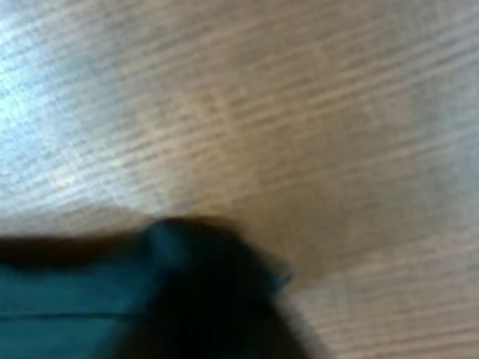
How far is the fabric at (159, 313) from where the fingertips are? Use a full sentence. The fabric at (159, 313) lies roughly 2.4 centimetres from the fingertips.
